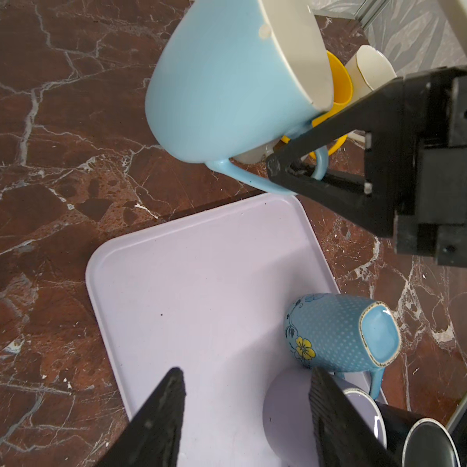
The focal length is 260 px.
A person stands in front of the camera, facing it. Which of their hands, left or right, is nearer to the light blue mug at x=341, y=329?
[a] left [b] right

a

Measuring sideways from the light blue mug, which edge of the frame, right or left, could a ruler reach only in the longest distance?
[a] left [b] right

a

